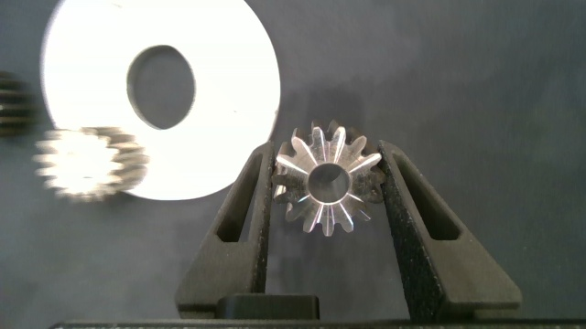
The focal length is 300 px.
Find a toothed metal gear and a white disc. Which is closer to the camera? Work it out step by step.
Toothed metal gear: pixel (322, 185), depth ~ 11.0 cm
White disc: pixel (103, 31), depth ~ 17.0 cm
Compare the depths: 11.0 < 17.0
Closer to the camera: toothed metal gear
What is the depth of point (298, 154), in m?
0.107
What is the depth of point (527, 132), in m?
0.167
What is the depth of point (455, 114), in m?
0.169
